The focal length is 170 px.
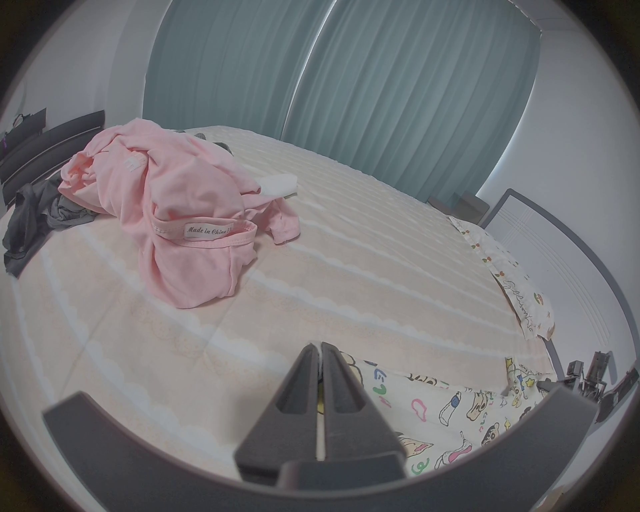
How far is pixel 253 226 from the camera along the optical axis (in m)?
0.193

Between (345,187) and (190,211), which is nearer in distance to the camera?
(190,211)

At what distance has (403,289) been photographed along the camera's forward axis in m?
0.255

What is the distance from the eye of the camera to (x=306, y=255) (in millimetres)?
239

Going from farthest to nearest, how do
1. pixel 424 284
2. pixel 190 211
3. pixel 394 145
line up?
pixel 394 145
pixel 424 284
pixel 190 211

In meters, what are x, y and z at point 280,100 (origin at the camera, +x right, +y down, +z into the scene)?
(-0.272, -1.094, 0.944)

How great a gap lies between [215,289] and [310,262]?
0.123m

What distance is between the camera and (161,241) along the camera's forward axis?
0.114m

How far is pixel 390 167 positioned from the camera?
115.2 centimetres

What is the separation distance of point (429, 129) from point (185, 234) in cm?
149.9

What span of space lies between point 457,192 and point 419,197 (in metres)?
0.373

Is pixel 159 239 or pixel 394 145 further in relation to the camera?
pixel 394 145

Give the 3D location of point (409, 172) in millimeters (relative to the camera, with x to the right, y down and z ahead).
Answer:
(691, -645, 1153)

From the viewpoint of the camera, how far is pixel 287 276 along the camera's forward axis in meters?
0.200

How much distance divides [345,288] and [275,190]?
0.793 feet

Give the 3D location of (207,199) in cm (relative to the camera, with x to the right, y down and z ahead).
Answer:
(-10.4, -5.3, 13.9)

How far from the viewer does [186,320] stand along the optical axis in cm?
12.3

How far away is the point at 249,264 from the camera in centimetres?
19.3

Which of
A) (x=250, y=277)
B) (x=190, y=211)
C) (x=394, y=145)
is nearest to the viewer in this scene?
(x=190, y=211)

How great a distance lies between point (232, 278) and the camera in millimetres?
152

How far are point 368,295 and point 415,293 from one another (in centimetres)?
10.0

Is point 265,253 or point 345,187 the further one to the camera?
point 345,187

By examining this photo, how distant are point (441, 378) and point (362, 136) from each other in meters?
1.341
